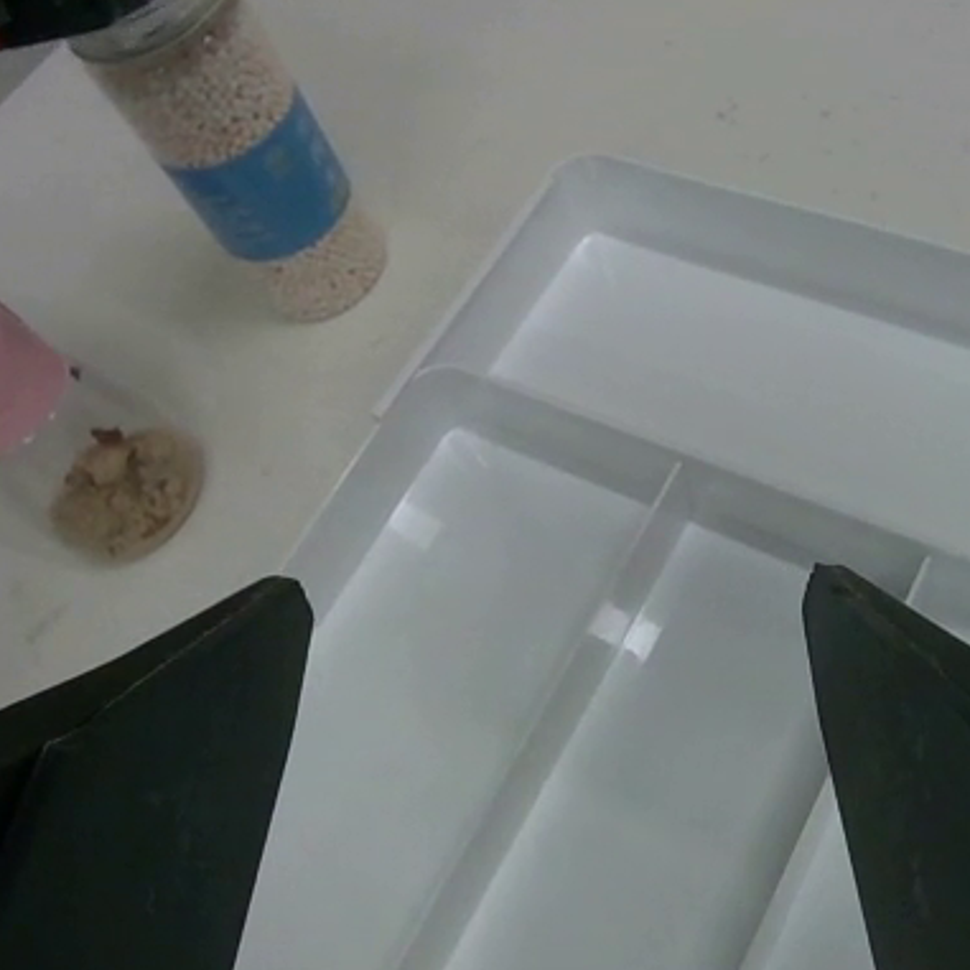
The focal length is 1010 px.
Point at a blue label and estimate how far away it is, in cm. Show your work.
Pixel: (273, 199)
Edge pixels: (208, 224), (332, 153)
Apparent size = √((332 − 208)² + (224 − 153)²) = 143 px
Actual size ≈ 5.4 cm
Depth = focal length × actual size ÷ apparent size = 1010 × 5.4 ÷ 143 = 38.1 cm
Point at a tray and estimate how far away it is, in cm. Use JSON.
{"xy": [558, 843], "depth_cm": 29.8}
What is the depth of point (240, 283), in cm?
45.4
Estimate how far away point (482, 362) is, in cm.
38.3
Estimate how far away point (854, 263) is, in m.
0.354
